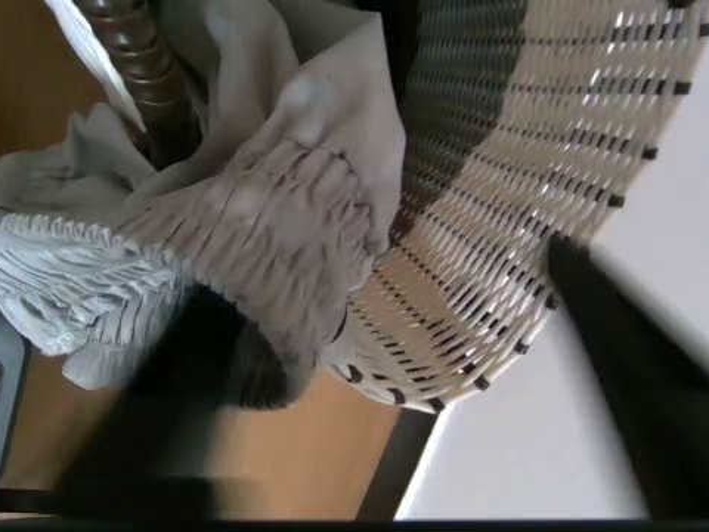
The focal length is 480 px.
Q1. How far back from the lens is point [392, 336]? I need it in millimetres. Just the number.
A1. 340

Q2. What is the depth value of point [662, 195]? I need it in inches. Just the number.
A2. 22.2

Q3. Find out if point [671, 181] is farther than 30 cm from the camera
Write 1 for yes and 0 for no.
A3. 1

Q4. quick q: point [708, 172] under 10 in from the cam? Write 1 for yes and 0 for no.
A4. 0

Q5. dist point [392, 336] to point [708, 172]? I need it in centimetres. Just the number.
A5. 46.0

